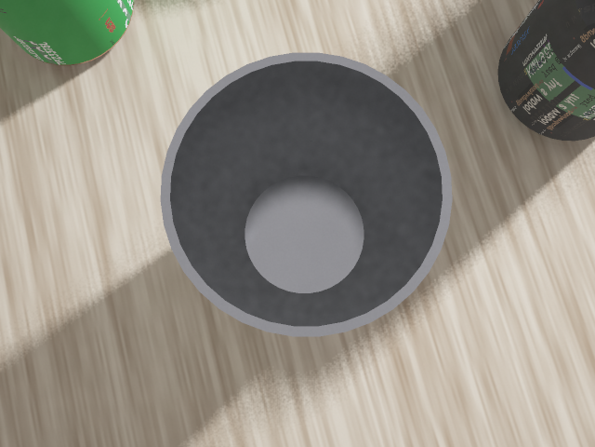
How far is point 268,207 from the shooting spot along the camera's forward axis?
0.255 meters

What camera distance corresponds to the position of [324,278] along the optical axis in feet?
0.815

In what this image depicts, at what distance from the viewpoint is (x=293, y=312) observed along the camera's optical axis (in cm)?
18.3

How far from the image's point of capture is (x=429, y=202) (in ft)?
0.565

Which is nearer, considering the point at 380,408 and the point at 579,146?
the point at 380,408

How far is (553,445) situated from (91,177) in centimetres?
25.2

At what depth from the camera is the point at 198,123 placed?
0.171 meters

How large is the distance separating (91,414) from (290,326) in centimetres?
14.0

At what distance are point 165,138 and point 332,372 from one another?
0.141 meters

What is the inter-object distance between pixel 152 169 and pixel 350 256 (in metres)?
0.107

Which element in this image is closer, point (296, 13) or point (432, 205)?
point (432, 205)

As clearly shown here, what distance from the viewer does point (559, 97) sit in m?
0.225

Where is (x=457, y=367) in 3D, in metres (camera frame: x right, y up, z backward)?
(0.075, -0.067, -0.245)

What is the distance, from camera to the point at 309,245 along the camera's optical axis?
9.89 inches

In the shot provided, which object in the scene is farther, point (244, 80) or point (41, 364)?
point (41, 364)

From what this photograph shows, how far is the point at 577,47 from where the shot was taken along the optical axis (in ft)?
0.648

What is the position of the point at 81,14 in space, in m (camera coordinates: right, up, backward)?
(-0.097, 0.094, -0.236)

